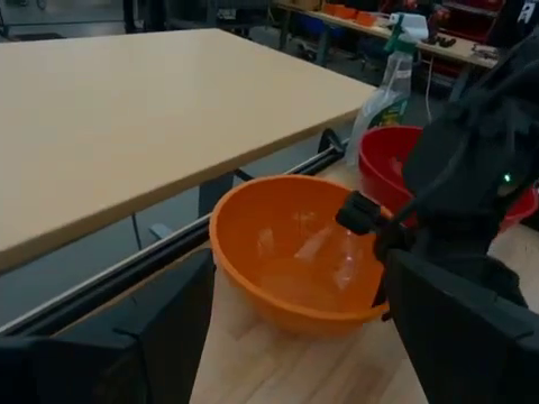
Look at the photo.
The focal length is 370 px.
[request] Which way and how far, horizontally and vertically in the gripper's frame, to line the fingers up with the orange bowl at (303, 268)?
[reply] right: 2.4 centimeters, down: 17.5 centimeters
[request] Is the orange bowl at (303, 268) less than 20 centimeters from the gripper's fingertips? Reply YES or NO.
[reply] NO
